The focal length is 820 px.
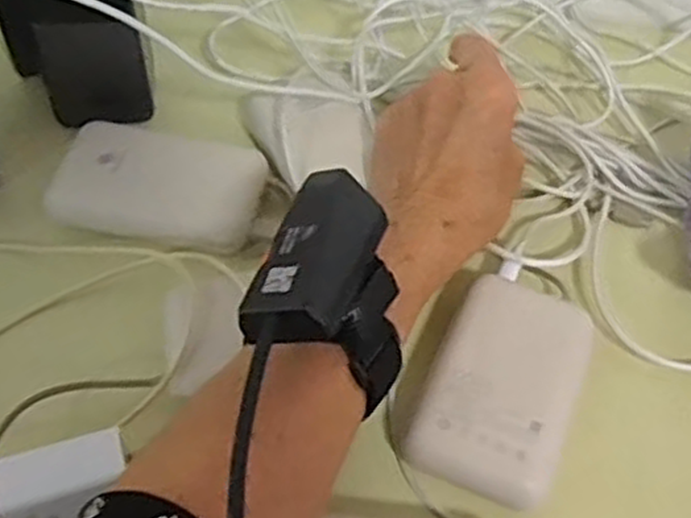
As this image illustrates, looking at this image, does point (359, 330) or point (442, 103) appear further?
point (442, 103)

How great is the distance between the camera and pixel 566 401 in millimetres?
357

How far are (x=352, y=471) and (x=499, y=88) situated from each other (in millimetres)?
190

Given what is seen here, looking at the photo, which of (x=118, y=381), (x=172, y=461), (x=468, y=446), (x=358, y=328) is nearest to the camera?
(x=172, y=461)

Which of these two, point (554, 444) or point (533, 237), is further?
point (533, 237)

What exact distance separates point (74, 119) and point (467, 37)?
225 millimetres

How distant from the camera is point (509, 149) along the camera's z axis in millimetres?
389

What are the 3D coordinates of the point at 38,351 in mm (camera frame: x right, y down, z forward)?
(-140, 42, 391)

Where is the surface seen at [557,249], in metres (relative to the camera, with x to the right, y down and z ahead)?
(0.114, -0.005, 0.434)

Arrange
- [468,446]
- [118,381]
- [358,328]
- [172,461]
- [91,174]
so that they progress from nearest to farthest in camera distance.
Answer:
[172,461] → [358,328] → [468,446] → [118,381] → [91,174]

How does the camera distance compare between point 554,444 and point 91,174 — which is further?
point 91,174

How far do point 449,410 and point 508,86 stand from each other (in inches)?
6.23

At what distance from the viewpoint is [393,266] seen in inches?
13.65

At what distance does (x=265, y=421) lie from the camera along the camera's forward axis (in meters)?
0.282

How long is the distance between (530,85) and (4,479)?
1.203 ft

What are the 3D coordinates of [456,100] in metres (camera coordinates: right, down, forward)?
(0.053, -0.075, 0.385)

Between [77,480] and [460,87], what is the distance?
0.240m

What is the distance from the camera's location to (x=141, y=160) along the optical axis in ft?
1.414

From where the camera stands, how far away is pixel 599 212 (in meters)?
0.447

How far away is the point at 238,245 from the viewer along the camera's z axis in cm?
41.4

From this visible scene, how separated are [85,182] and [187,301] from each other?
9.8cm

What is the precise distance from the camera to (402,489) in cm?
35.3

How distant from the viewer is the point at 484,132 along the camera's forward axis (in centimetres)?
38.0
